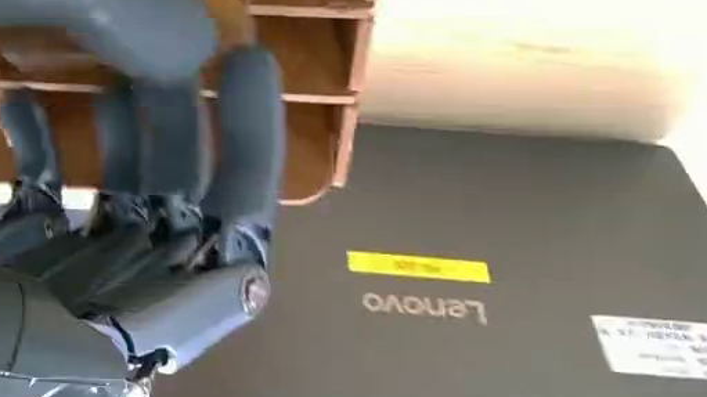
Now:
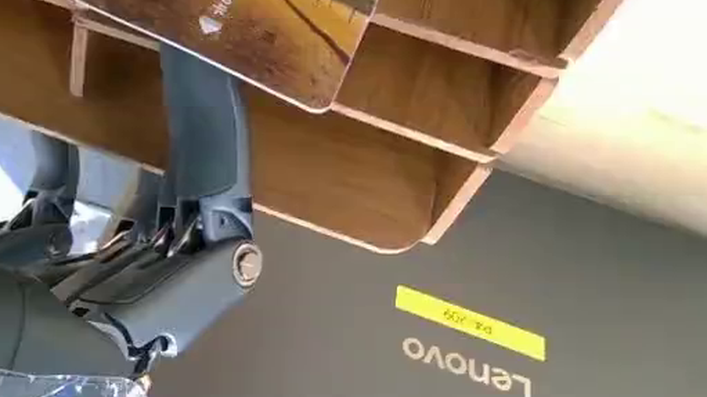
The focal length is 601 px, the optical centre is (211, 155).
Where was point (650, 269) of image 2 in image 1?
[566, 181]
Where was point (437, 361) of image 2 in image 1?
[397, 307]
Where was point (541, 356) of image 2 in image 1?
[487, 279]
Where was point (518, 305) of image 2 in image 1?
[457, 241]
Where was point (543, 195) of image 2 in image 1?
[459, 142]
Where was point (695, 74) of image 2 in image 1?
[534, 1]
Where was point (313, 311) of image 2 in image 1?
[276, 293]
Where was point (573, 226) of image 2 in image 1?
[491, 161]
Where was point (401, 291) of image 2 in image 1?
[352, 255]
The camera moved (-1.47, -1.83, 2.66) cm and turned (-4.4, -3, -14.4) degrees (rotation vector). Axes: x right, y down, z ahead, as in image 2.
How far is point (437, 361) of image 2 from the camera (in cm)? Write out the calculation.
Same point in image 1: (397, 307)
Lens distortion: small
Without the rotation = (397, 307) rotated by (4.4, 3, 14.4) degrees = (390, 306)
Parallax in y = 306 - 361 = -55 px
Pixels from centre = 306 - 155 = 151 px
Depth = (focal length · move down - pixels from centre · move ahead) / parallax = (601 · (-1.83) - 151 · 2.66) / (-55) = (-1099.83 - 401.66) / (-55) = -1501.49 / (-55) = 27.3 cm
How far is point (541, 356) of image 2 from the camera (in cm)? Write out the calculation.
Same point in image 1: (487, 279)
Lens distortion: small
Without the rotation = (487, 279) rotated by (4.4, 3, 14.4) degrees = (486, 303)
Parallax in x = 486 - 541 = -55 px
Pixels from centre = 486 - 211 = 275 px
Depth = (focal length · move right - pixels from centre · move ahead) / parallax = (601 · (-1.47) - 275 · 2.66) / (-55) = (-883.47 - 731.5) / (-55) = -1614.97 / (-55) = 29.4 cm
